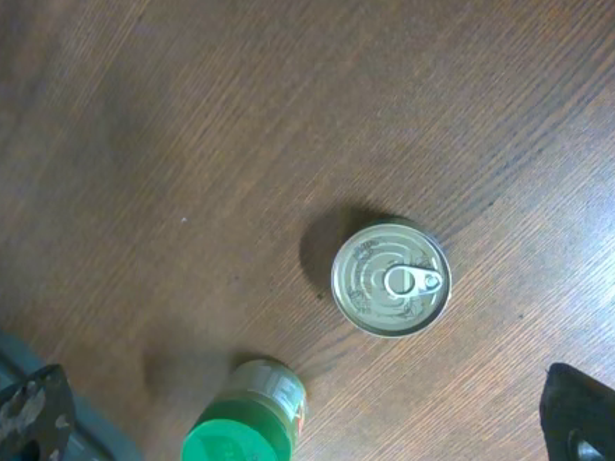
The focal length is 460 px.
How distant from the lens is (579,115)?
27.9 centimetres

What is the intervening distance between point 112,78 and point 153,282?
0.160 metres

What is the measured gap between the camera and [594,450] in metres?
0.074

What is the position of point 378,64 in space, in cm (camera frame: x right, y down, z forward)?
(4.7, -11.0, 29.8)

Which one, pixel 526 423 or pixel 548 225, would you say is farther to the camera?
pixel 526 423

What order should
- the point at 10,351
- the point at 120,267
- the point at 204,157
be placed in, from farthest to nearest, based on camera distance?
1. the point at 10,351
2. the point at 120,267
3. the point at 204,157

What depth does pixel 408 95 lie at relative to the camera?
0.977 ft

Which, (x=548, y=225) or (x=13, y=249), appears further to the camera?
(x=13, y=249)

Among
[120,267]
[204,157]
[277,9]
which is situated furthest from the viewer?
[120,267]

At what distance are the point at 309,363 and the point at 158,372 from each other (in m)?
0.129

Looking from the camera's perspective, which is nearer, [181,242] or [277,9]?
[277,9]

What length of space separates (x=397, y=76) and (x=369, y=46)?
0.088 ft

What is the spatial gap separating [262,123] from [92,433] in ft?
0.972

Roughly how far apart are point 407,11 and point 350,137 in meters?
0.088

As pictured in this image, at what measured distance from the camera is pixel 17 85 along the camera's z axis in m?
0.356

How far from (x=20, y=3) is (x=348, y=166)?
0.926ft

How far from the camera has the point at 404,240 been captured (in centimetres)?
28.5

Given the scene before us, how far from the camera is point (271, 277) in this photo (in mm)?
342

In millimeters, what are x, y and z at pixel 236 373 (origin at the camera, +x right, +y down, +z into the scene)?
(-53, 108, 344)

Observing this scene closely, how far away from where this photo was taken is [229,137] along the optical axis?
328mm

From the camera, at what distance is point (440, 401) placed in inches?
13.10

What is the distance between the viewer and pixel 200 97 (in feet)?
1.073

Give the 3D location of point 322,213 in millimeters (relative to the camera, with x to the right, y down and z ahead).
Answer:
(11, -13, 324)
